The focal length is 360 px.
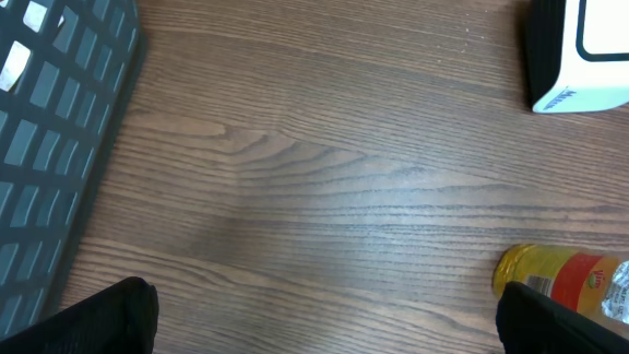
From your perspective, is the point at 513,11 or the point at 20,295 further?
the point at 513,11

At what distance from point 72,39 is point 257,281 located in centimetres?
22.1

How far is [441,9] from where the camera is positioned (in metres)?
0.35

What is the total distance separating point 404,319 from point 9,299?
0.28m

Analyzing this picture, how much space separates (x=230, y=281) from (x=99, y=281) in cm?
11.2

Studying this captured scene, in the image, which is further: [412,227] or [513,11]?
[513,11]

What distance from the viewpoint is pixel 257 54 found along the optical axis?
1.121 ft

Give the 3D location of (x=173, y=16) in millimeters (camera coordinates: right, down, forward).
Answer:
(-138, -157, 347)

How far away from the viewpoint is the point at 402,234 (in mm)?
316

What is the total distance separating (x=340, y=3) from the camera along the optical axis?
35.0 centimetres

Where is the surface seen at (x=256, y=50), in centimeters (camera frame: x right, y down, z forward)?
(-5.6, -12.2, 34.2)

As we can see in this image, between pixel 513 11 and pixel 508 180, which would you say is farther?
pixel 513 11

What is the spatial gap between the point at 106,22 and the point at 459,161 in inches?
12.13

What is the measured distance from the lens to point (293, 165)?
1.068 feet

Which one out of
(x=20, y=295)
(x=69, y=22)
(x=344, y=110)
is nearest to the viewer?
(x=69, y=22)

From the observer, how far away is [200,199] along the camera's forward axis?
32.0cm

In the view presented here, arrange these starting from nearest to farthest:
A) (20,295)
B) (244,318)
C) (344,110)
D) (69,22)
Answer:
(69,22) → (20,295) → (244,318) → (344,110)

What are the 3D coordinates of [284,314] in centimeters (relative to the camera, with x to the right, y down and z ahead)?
(-2.6, 11.7, 30.6)

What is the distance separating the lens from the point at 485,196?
322 millimetres

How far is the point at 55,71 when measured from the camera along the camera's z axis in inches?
8.49

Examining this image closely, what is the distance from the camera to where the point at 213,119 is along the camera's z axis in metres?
0.33

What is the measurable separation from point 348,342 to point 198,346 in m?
0.13

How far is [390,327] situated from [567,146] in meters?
0.24
